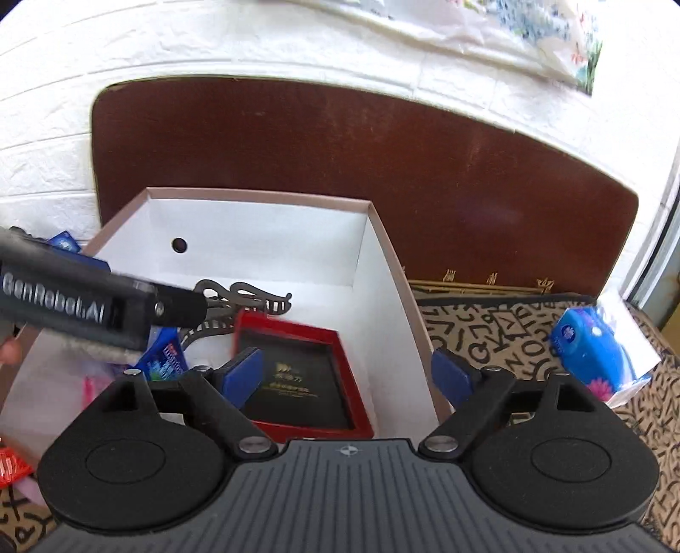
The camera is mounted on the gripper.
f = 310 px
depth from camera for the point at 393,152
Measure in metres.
0.329

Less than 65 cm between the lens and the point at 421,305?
yes

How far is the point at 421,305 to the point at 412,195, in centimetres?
13.8

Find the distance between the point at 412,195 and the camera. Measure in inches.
14.2

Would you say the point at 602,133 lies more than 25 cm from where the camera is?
yes

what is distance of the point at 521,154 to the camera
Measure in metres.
0.343

